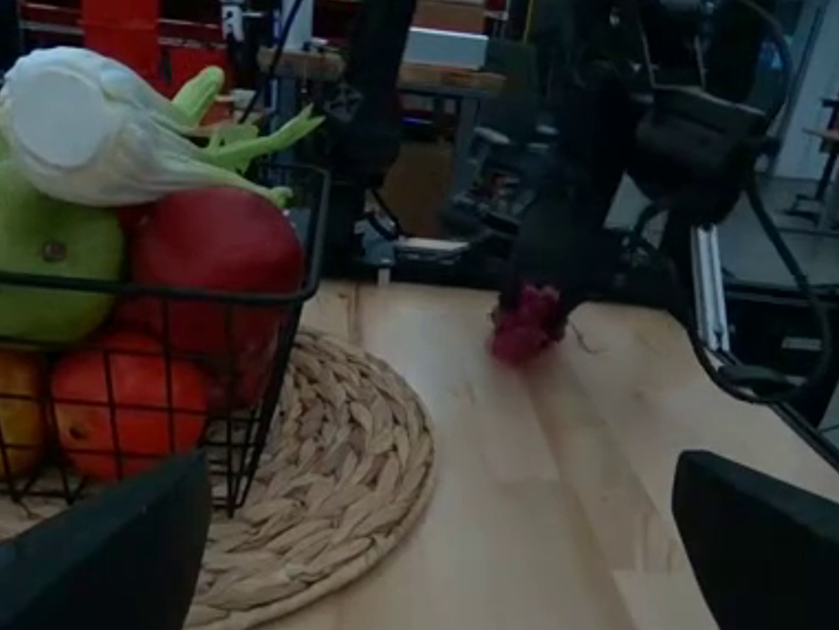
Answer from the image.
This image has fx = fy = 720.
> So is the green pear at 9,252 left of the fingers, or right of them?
Left.
